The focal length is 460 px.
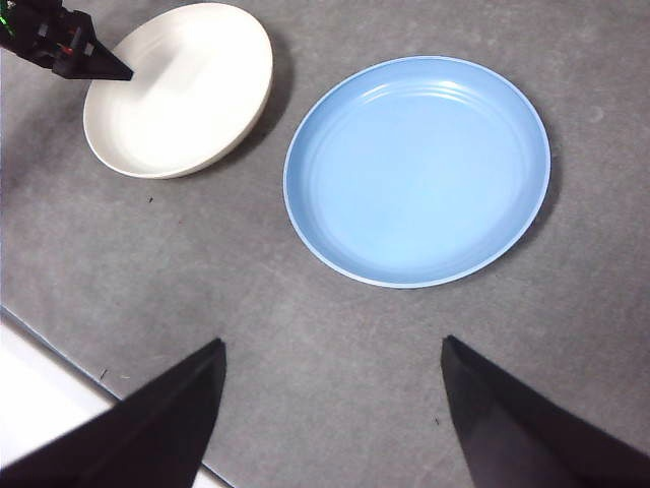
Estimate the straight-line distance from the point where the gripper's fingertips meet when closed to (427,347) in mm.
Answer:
214

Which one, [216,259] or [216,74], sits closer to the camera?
[216,259]

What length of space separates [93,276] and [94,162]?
12.8 cm

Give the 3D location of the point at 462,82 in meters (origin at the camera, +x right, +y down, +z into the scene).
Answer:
(0.107, -0.132, 0.378)

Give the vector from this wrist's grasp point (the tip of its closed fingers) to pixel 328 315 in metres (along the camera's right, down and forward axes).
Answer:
(-0.004, 0.026, 0.226)

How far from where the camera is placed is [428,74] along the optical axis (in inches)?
15.32

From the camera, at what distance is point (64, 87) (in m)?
0.527

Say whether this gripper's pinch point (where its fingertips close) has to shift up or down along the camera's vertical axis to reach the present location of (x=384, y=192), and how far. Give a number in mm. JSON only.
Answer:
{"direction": "up", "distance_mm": 70}

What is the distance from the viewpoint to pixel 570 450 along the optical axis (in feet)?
0.234

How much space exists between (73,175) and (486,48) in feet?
1.374

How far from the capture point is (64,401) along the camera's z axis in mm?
378

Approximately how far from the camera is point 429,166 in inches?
14.53

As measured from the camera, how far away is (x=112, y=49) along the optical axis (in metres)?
0.532

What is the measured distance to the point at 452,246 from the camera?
0.339m

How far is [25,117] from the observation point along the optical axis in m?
0.524

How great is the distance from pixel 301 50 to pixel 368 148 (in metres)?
0.145

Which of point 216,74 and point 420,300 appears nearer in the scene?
point 420,300

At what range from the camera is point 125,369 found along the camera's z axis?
375 millimetres

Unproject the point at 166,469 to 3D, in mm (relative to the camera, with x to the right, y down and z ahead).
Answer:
(-32, 43, 88)

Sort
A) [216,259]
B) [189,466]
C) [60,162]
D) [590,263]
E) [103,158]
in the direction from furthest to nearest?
1. [60,162]
2. [103,158]
3. [216,259]
4. [590,263]
5. [189,466]

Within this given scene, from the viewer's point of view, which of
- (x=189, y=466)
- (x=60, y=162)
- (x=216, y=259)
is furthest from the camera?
(x=60, y=162)

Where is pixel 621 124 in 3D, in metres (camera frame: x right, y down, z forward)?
(0.217, -0.089, 0.347)

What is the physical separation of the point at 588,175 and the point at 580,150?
0.070ft

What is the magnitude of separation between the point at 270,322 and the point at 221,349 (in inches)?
9.54

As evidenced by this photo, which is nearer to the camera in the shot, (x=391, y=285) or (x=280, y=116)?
(x=391, y=285)

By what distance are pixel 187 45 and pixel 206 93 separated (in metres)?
0.073

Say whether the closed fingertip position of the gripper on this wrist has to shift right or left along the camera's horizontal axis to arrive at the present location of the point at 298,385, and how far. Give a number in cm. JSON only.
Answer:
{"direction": "left", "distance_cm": 2.7}
